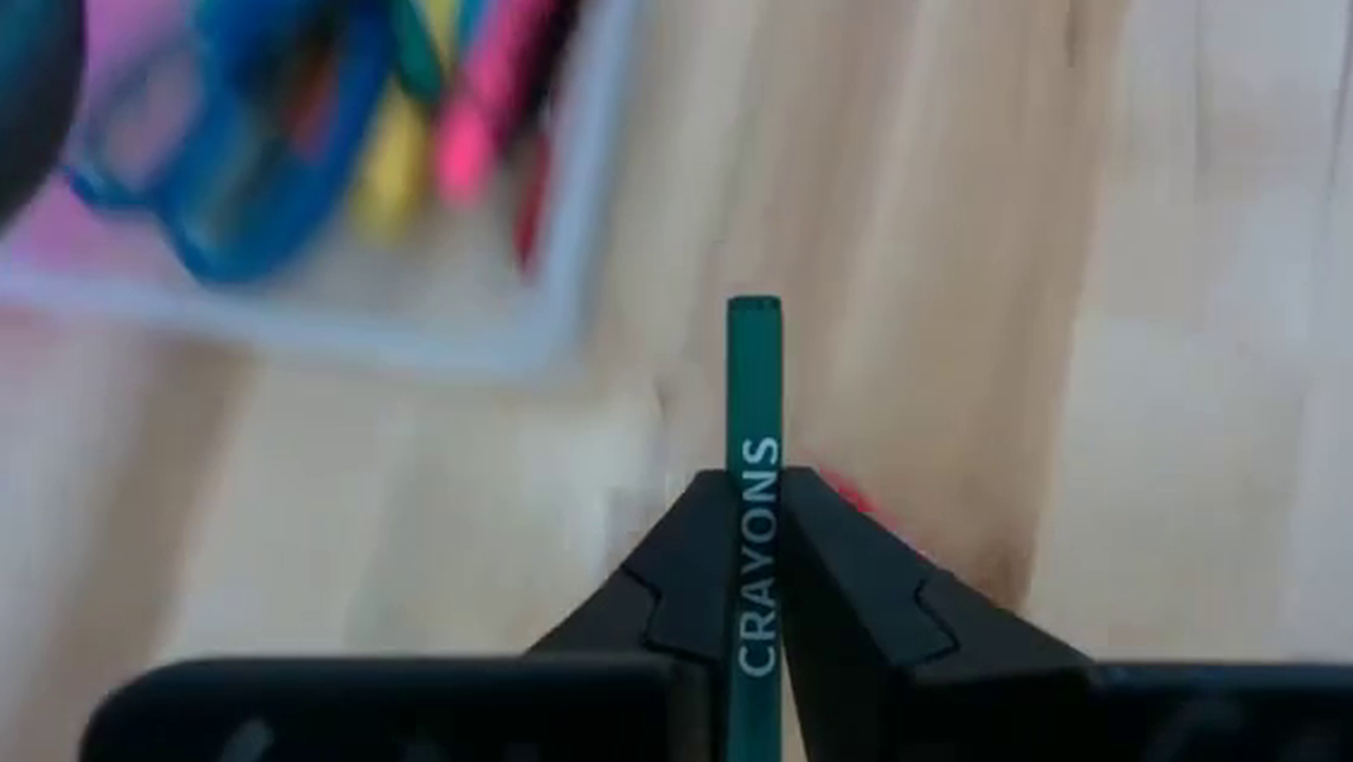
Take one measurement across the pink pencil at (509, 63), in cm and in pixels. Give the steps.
Actual size ≈ 1.6 cm
Edges: (473, 49), (546, 78)
Size in the image = √((546 - 473)² + (78 - 49)²) = 79 px
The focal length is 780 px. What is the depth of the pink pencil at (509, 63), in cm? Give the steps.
Depth = focal length · actual size / size in the image = 780 · 1.6 / 79 = 15.8 cm
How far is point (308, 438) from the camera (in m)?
0.17
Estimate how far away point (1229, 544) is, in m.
0.15
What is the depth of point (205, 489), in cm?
17.5
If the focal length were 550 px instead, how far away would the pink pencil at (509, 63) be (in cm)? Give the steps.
Depth = focal length · actual size / size in the image = 550 · 1.6 / 79 = 11.1 cm
